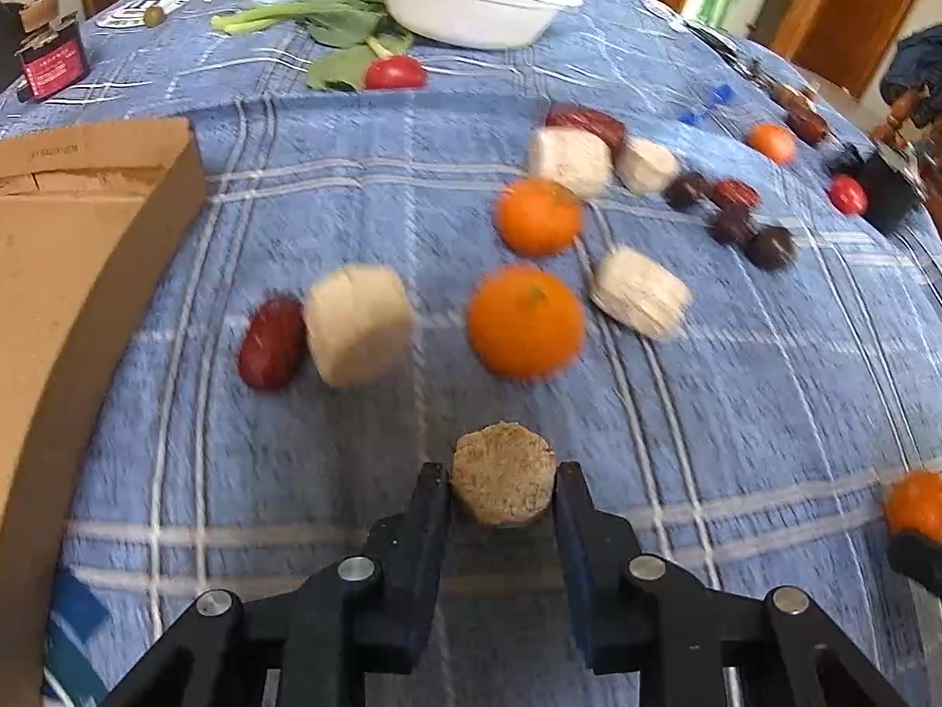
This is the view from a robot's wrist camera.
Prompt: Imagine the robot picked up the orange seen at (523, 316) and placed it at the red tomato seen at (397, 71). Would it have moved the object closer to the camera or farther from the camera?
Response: farther

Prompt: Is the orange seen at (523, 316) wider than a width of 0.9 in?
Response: Yes

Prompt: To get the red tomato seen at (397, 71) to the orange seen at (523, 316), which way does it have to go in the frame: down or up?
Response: down

